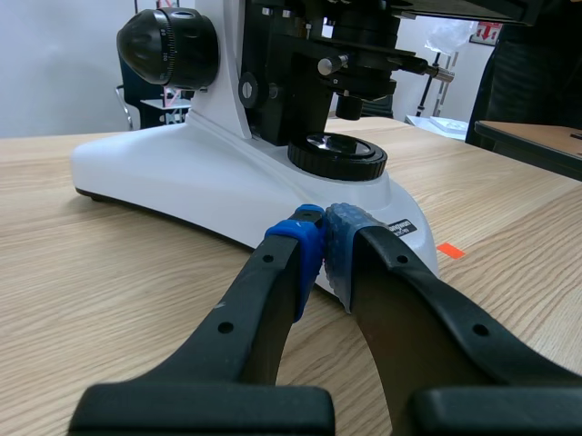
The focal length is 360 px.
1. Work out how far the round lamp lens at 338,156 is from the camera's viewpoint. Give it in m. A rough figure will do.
About 0.21 metres.
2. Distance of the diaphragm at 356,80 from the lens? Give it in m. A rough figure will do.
About 0.20 metres.
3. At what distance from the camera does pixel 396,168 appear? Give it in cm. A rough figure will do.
About 49 centimetres.
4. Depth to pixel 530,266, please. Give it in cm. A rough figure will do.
About 31 centimetres.
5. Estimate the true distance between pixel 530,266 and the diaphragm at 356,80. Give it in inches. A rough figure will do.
About 9 inches.
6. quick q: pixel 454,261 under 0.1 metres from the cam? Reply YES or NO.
NO.
